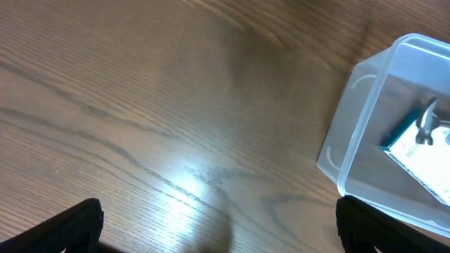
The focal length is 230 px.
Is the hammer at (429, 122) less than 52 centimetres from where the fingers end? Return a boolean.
true
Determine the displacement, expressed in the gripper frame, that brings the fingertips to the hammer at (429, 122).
10.5 inches right, 2.1 inches down, 7.9 inches forward
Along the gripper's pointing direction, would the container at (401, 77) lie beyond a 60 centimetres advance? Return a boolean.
false
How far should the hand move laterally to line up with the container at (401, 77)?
9.8 inches right
